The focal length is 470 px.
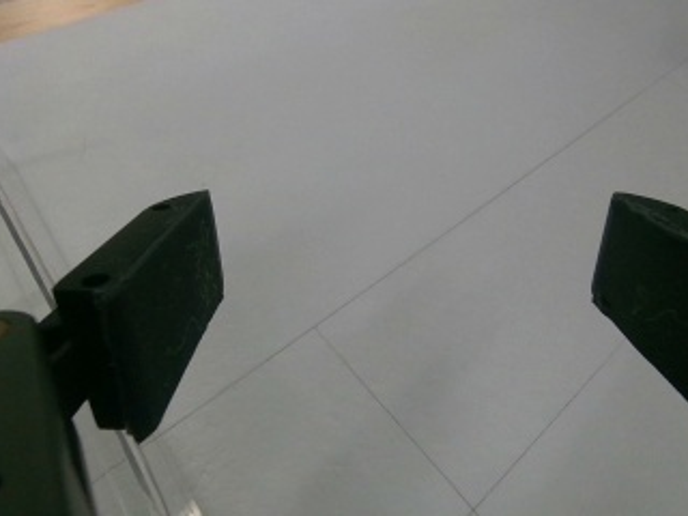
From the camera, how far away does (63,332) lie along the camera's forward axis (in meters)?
0.072

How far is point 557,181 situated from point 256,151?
0.553 ft

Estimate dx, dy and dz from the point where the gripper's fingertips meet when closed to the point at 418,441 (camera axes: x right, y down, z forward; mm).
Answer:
(15, 74, 66)

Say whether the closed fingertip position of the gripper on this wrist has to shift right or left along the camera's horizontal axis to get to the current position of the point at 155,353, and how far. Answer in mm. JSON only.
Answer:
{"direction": "left", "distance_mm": 43}

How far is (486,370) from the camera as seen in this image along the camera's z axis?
189mm

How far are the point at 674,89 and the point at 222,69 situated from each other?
0.306 m

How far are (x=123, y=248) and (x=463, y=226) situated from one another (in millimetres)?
181

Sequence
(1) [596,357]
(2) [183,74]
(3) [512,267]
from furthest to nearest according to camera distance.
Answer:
(2) [183,74], (3) [512,267], (1) [596,357]

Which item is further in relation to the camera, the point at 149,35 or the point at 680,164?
the point at 149,35

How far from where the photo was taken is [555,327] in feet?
0.656

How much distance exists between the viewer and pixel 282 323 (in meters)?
0.202

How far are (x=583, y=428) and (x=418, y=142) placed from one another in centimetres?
17.1

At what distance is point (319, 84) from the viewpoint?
0.987 feet

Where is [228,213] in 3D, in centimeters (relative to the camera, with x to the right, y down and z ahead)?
(-5.7, -2.2, 23.8)

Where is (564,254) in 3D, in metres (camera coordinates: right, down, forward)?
(0.109, -0.002, 0.223)

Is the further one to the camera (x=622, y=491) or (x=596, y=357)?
(x=596, y=357)

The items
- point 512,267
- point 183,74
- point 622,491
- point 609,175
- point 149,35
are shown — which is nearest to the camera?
point 622,491

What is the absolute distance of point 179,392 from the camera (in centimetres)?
18.5

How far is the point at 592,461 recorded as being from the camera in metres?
0.168

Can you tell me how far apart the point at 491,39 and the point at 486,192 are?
0.156 meters

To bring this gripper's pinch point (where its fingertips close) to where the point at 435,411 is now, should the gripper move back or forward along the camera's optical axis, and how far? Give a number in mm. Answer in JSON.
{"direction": "forward", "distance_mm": 73}

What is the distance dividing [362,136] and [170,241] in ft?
0.668

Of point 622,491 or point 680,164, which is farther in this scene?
point 680,164

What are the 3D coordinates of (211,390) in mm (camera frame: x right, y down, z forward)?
(-51, 51, 185)

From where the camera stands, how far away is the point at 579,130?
0.908 feet

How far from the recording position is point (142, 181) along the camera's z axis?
9.88 inches

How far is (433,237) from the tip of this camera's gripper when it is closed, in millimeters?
125
